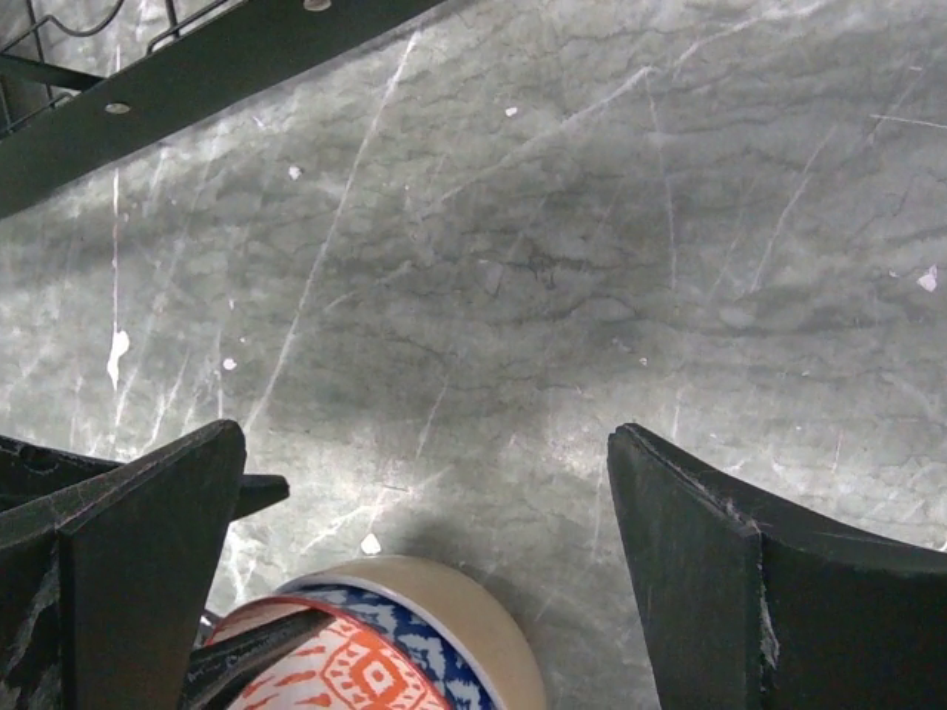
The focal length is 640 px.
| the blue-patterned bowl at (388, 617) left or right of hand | left |
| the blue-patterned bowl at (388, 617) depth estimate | 19.3cm |
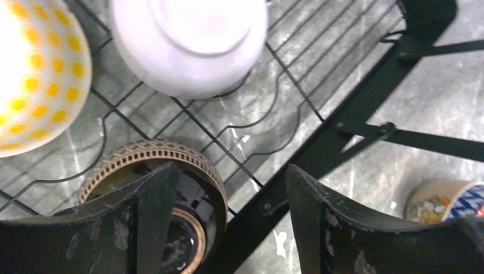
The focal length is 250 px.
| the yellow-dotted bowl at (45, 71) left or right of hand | left |
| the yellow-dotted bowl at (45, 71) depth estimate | 13.4cm |
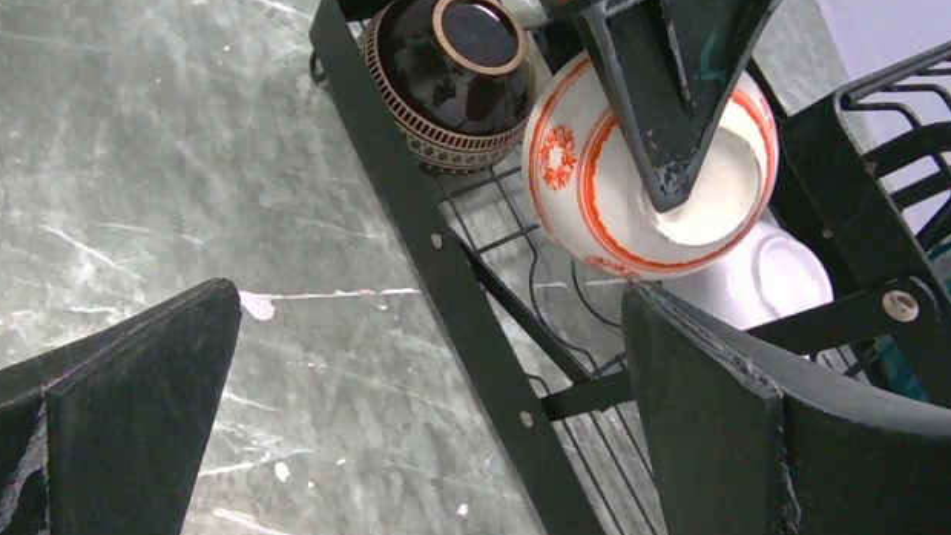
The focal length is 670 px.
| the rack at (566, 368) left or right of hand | right |
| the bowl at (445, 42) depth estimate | 33.9cm |
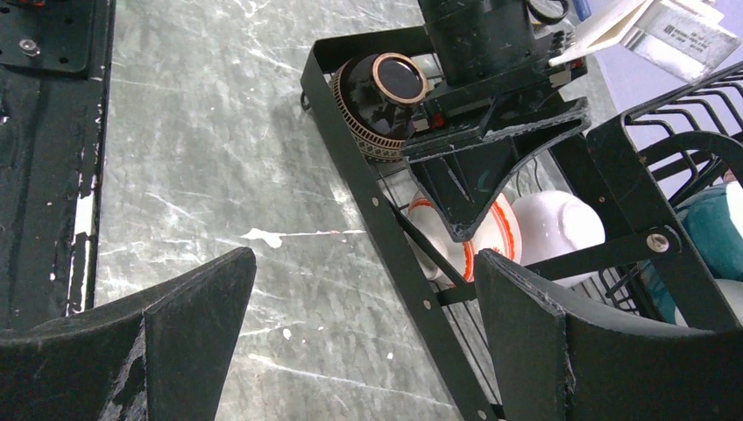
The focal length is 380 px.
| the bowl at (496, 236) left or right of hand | right |
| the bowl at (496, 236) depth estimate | 32.0cm |
